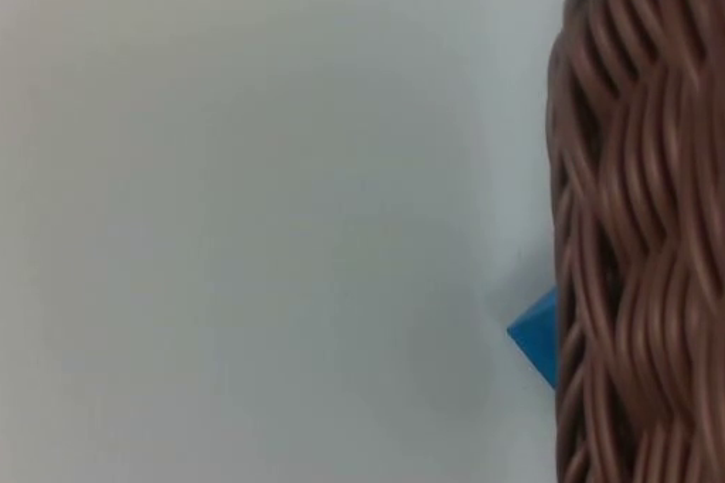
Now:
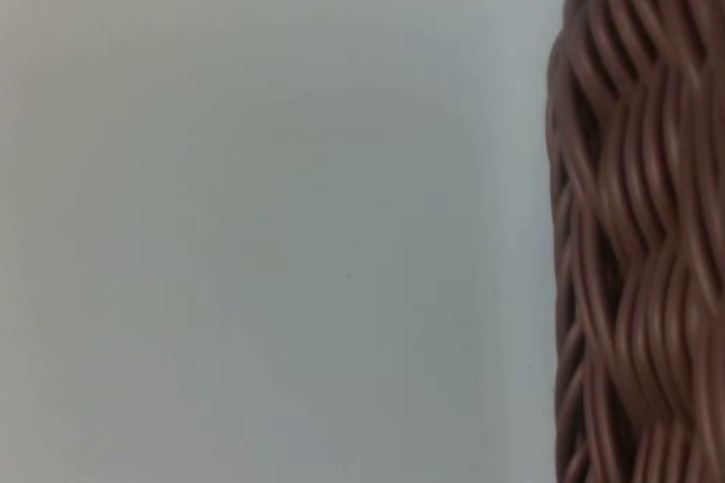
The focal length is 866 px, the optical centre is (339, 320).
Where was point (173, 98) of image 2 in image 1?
[176, 113]
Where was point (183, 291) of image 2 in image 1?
[182, 304]
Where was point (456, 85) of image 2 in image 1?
[457, 105]
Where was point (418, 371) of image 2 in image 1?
[414, 388]
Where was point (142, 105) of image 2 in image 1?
[145, 119]
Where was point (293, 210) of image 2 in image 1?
[293, 226]
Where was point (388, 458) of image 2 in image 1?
[384, 474]
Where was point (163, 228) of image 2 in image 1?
[164, 242]
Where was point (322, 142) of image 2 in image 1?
[323, 159]
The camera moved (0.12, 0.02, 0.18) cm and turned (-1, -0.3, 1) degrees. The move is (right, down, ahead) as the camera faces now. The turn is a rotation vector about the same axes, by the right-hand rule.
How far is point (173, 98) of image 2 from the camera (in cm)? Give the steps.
Match in image 1: (176, 113)
Lens distortion: small
Without the rotation = (176, 113) rotated by (1, 0.3, -1) degrees = (176, 100)
Parallax in x = 176 - 173 = 3 px, too small to triangulate
Depth by eye ≈ 39.8 cm
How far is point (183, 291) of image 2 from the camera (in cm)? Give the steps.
Match in image 1: (182, 304)
Lens distortion: small
Without the rotation = (182, 304) rotated by (1, 0.3, -1) degrees = (186, 292)
Parallax in x = 186 - 183 = 3 px, too small to triangulate
Depth by eye ≈ 37.8 cm
